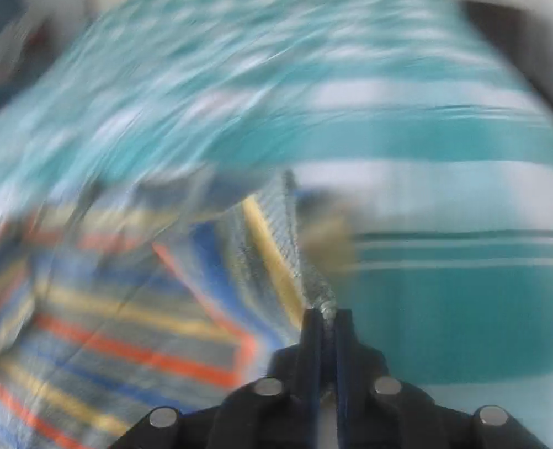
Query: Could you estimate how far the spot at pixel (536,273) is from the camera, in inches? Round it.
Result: 6 in from the camera.
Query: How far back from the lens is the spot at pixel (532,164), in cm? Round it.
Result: The depth is 22 cm.
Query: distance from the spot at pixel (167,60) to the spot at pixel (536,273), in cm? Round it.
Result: Just about 87 cm.
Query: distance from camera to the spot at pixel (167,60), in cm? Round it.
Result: Estimated at 77 cm.
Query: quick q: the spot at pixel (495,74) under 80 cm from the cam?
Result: yes
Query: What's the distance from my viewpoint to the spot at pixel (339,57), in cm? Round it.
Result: It's roughly 48 cm from the lens.
